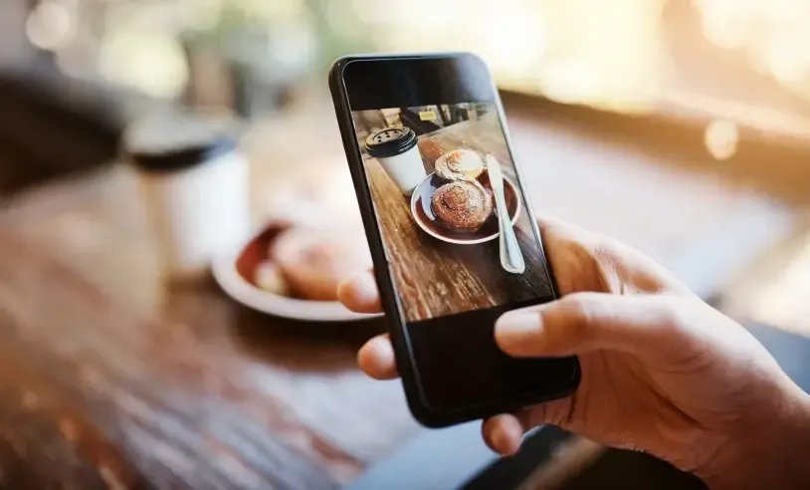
width of the smartphone located at (446,230) in scene (millimetres): 62
longest side of the smartphone located at (446,230) (millimetres): 140
